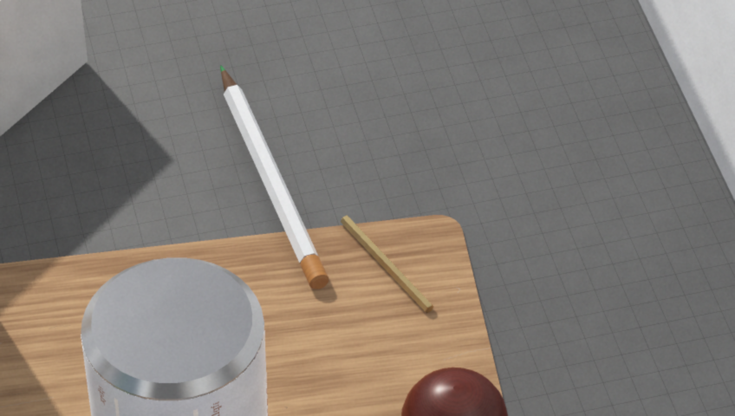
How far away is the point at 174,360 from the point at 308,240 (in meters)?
0.20

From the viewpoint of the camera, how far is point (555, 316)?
1041 mm

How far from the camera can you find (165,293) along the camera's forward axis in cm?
88.8

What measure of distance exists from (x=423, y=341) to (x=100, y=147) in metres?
0.18

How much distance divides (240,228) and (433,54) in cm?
14.0

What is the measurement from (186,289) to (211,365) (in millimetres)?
36

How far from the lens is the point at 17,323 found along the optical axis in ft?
3.40

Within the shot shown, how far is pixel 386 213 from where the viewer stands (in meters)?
1.08

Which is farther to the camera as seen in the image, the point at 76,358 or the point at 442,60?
the point at 442,60

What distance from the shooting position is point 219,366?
0.87 meters

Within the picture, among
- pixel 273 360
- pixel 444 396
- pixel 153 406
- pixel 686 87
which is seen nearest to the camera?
pixel 153 406

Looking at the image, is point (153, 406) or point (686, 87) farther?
point (686, 87)

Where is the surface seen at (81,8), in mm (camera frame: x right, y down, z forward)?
(-131, -91, 1116)

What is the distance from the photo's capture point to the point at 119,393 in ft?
2.84

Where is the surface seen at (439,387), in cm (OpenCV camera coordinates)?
(2.8, 7.1, 96.1)

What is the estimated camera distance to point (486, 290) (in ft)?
3.45

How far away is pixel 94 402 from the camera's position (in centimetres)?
88.9
